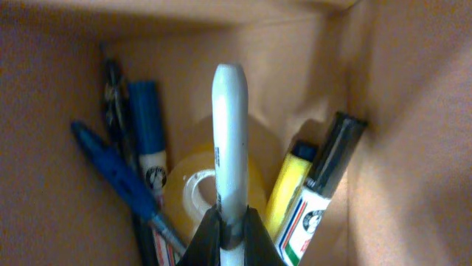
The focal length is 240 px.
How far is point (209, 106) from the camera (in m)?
0.134
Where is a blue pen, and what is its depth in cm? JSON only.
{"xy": [116, 172], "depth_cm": 11.7}
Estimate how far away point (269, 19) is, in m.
0.119
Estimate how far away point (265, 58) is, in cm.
12.7
